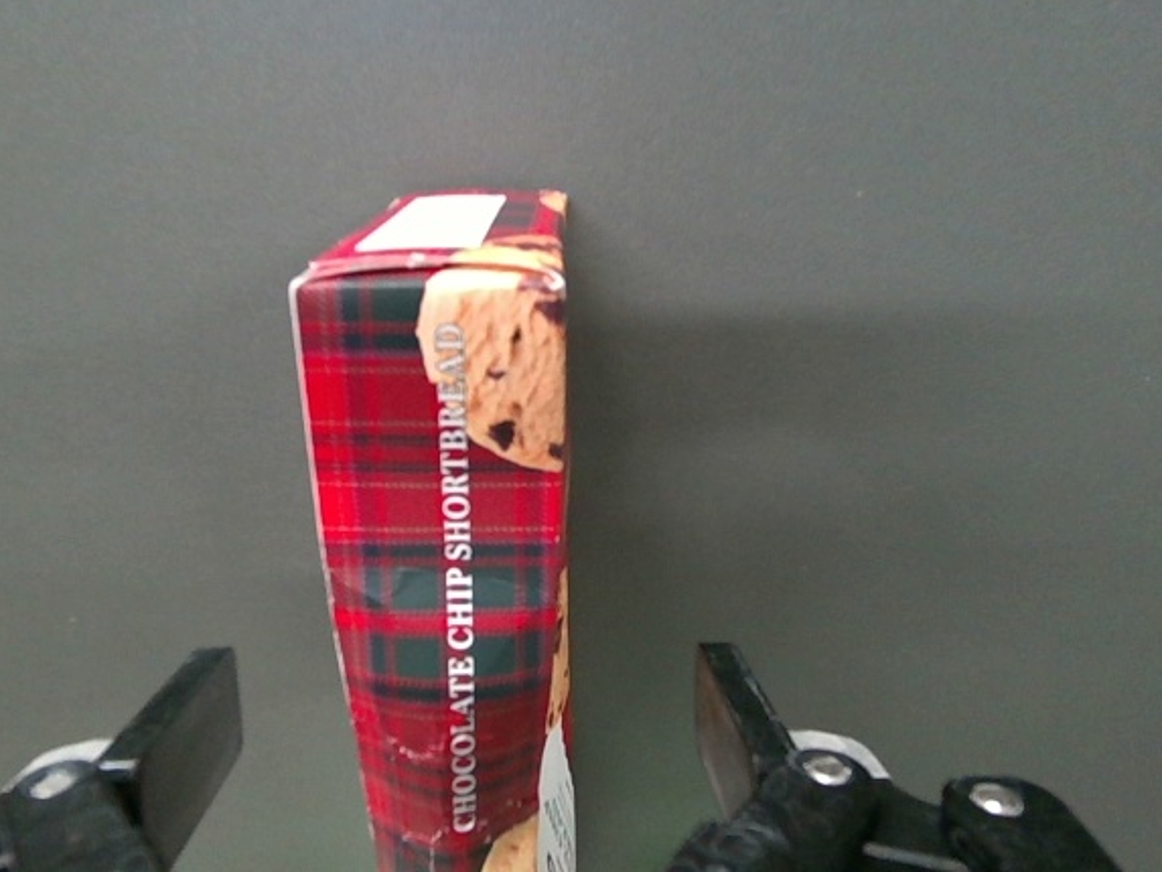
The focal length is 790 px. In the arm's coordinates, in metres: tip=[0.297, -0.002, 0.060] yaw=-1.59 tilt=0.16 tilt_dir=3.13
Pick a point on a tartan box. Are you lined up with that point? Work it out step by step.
Tartan box: pixel (443, 510)
Spot straight below the gripper: (460, 647)
Offset right in the image ≈ 0.000 m
Offset up in the image ≈ 0.045 m
Image right, in the arm's axes = (cos(yaw), sin(yaw)) = (cos(-1.59), sin(-1.59)) = (-0.019, -1.000)
Image up, in the arm's axes = (-sin(yaw), cos(yaw)) = (1.000, -0.019)
Move = offset right × image right + offset up × image up = 0.000 × (-0.019, -1.000) + 0.045 × (1.000, -0.019) = (0.045, -0.001) m
Target = tip + move = (0.297, -0.002) + (0.045, -0.001) = (0.342, -0.003) m
Length of the move = √(0.045² + (-0.001)²) = 0.045 m
Lined up (within 0.02 m)? 0.045 ≥ 0.02, so no
